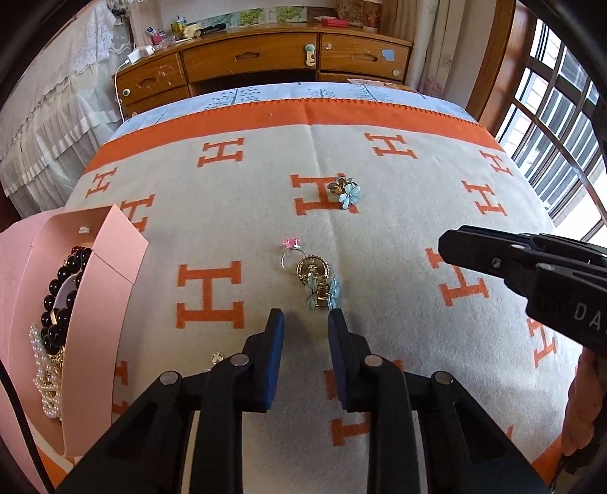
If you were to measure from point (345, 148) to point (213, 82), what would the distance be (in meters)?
0.83

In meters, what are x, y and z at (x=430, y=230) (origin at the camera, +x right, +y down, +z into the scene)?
(0.098, -0.021, 0.159)

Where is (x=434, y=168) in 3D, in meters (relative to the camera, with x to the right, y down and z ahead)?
(0.133, -0.090, 0.197)

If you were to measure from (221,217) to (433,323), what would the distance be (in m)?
0.16

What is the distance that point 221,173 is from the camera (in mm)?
189

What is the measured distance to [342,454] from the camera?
0.09 m

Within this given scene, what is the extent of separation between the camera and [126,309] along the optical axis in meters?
0.13

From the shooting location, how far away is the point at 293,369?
116 millimetres

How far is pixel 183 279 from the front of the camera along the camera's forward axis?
14.1 centimetres

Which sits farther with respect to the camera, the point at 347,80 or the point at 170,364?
the point at 347,80

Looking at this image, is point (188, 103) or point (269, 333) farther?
point (188, 103)

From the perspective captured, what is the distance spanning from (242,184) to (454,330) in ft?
0.63

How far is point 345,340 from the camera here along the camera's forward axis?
0.303ft

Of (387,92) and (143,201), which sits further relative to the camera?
(387,92)

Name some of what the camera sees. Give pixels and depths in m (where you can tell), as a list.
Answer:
- blue flower clip (346,193): 0.163 m
- blanket (379,235): 0.157 m
- barred window (558,125)

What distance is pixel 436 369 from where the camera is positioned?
4.39 inches

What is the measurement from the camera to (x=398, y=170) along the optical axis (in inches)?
7.55

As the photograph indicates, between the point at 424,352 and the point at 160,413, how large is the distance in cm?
13.5
